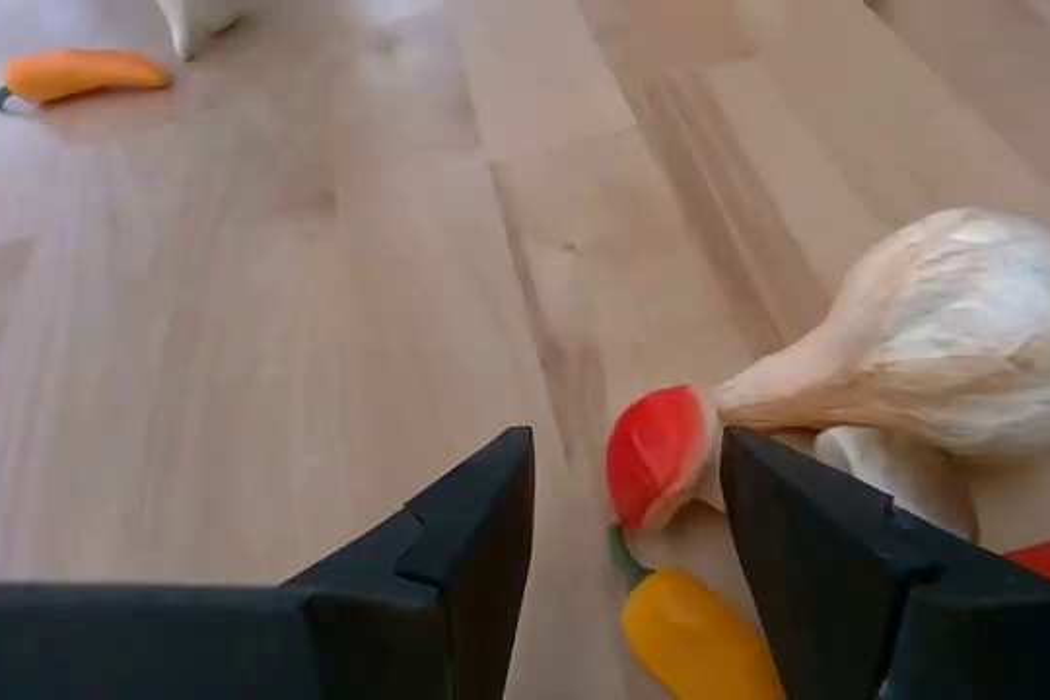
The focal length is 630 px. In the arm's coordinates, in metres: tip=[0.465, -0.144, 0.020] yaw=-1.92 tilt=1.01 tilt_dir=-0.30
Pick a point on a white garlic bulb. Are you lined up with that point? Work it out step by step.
White garlic bulb: pixel (957, 360)
Spot straight below the gripper: (631, 473)
Error right in the picture ~ 0.053 m
Error up in the picture ~ 0.007 m
Picture right, in the arm's axes = (cos(yaw), sin(yaw)) = (cos(-1.92), sin(-1.92)) = (-0.342, -0.940)
Picture up, in the arm's axes = (-sin(yaw), cos(yaw)) = (0.940, -0.342)
Move = error right * picture right + error up * picture up = 0.053 * (-0.342, -0.940) + 0.007 * (0.940, -0.342) = (-0.012, -0.052) m
Target = tip + move = (0.465, -0.144) + (-0.012, -0.052) = (0.453, -0.196) m
Distance to move = sqrt((-0.012)**2 + (-0.052)**2) = 0.053 m
Lined up (within 0.02 m)? 0.053 >= 0.02, so no
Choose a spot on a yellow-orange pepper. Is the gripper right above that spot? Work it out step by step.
Yellow-orange pepper: pixel (695, 632)
Spot straight below the gripper: (631, 473)
Error right in the picture ~ 0.009 m
Error up in the picture ~ -0.025 m
Picture right, in the arm's axes = (cos(yaw), sin(yaw)) = (cos(-1.92), sin(-1.92)) = (-0.342, -0.940)
Picture up, in the arm's axes = (-sin(yaw), cos(yaw)) = (0.940, -0.342)
Move = error right * picture right + error up * picture up = 0.009 * (-0.342, -0.940) + (-0.025) * (0.940, -0.342) = (-0.027, 0.000) m
Target = tip + move = (0.465, -0.144) + (-0.027, 0.000) = (0.438, -0.144) m
Distance to move = sqrt((-0.027)**2 + 0.000**2) = 0.027 m
Lined up (within 0.02 m)? 0.027 >= 0.02, so no
